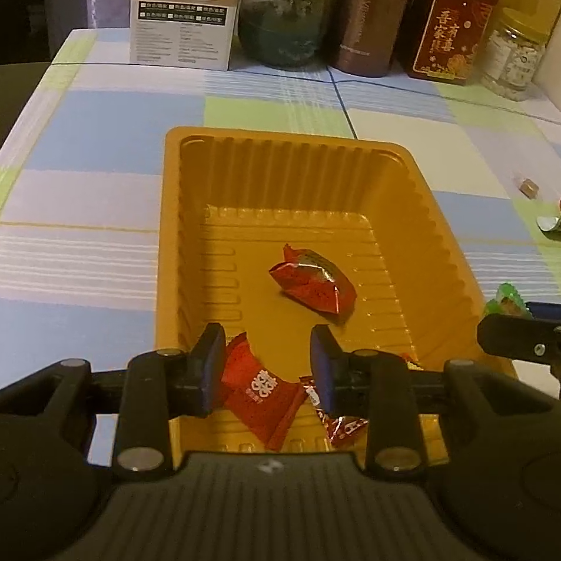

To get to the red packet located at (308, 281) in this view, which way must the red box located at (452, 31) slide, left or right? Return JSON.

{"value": "left"}

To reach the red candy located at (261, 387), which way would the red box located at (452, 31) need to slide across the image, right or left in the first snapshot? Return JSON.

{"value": "left"}

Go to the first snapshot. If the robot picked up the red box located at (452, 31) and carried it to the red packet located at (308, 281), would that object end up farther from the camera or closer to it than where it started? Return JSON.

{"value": "closer"}

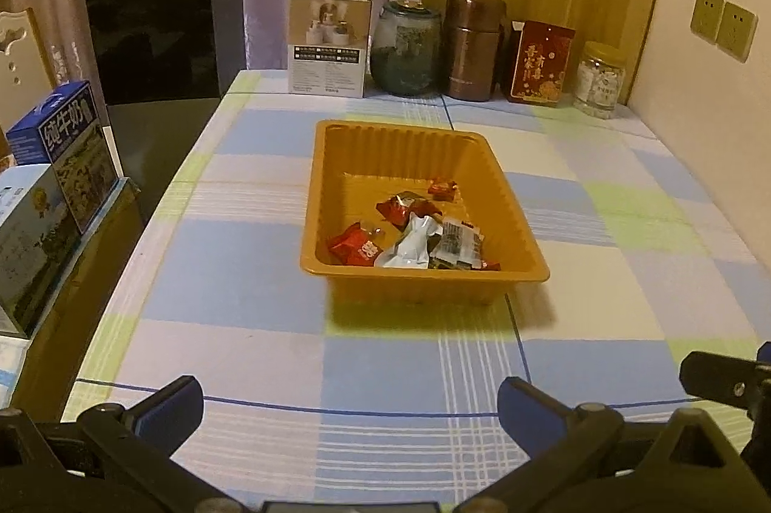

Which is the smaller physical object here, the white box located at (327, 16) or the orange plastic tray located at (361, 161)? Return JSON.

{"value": "white box"}

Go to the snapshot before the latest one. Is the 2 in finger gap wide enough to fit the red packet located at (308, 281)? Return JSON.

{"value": true}

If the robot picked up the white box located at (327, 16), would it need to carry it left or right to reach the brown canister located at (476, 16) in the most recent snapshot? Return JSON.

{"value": "right"}

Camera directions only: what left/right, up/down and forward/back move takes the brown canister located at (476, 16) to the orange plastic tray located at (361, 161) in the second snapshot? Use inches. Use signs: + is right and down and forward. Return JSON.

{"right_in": -8.0, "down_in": 11.8, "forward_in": -4.4}

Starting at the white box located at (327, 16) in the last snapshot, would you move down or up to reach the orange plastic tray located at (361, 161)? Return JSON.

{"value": "down"}

